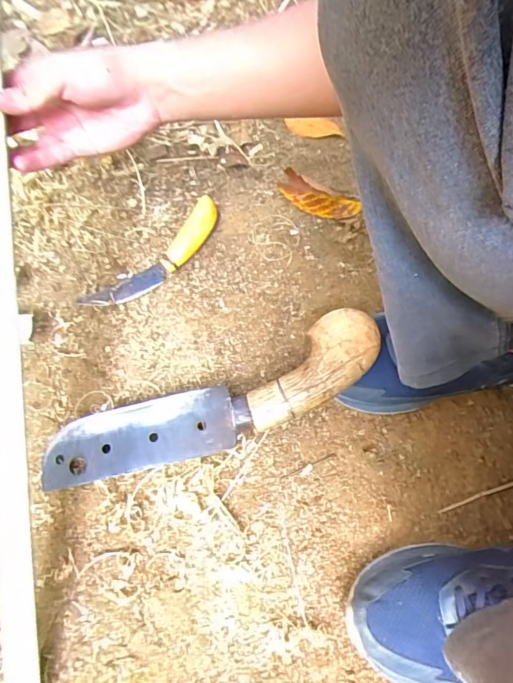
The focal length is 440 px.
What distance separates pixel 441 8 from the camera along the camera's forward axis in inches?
4.82

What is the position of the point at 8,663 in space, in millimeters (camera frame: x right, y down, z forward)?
(-232, 301, 411)

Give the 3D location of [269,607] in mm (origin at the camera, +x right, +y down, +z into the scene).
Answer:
(12, 254, 419)

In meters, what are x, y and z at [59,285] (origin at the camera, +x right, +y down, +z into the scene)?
(-0.256, -0.073, 0.571)

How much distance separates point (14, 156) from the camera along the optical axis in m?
0.355

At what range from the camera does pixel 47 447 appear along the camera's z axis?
1.580 ft

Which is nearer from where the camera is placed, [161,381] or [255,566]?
[255,566]

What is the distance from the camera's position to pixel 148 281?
0.574 metres

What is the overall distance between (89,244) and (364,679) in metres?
0.578

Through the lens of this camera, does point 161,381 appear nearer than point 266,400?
No

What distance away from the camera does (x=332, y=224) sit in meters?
0.604

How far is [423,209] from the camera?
0.192 m

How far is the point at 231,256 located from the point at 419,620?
0.446m

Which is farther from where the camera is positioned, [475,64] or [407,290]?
[407,290]

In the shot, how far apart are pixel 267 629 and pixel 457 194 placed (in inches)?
16.28

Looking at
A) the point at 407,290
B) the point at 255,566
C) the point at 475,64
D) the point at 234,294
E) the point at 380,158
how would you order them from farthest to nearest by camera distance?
the point at 234,294
the point at 255,566
the point at 407,290
the point at 380,158
the point at 475,64

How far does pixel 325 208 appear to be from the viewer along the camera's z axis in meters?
0.613

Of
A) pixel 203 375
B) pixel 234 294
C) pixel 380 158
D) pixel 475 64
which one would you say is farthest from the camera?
pixel 234 294

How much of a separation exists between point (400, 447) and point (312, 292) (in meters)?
0.215

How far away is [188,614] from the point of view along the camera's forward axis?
418 millimetres

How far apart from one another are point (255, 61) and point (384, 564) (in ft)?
1.493

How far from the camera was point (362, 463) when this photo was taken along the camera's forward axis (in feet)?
1.558

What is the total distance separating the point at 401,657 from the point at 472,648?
0.123m
